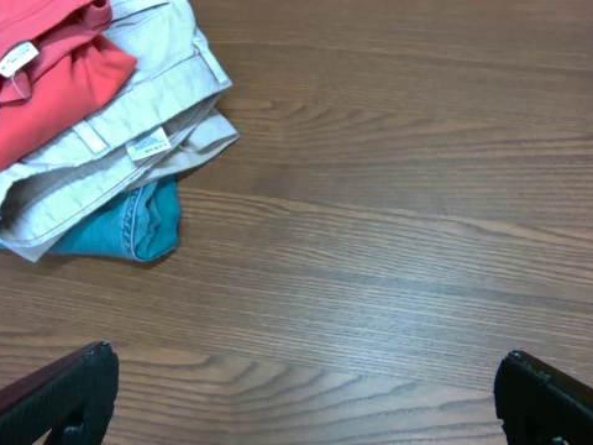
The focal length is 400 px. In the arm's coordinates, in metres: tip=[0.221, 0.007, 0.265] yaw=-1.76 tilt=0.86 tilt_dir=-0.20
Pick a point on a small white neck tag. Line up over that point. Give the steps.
Small white neck tag: at (21, 55)
Going straight down, the gripper lands at: (305, 385)
Error right in the picture: about -0.212 m
Error up in the picture: about 0.220 m
Picture right, in the arm's axes = (cos(yaw), sin(yaw)) = (cos(-1.76), sin(-1.76)) = (-0.188, -0.982)
Picture up, in the arm's axes = (-sin(yaw), cos(yaw)) = (0.982, -0.188)
Move = error right * picture right + error up * picture up = -0.212 * (-0.188, -0.982) + 0.220 * (0.982, -0.188) = (0.256, 0.167) m
New position = tip + move = (0.221, 0.007) + (0.256, 0.167) = (0.477, 0.174) m
Length of the move = sqrt(0.256^2 + 0.167^2) = 0.306 m
Already lined up (within 0.02 m)? 0.306 >= 0.02, so no
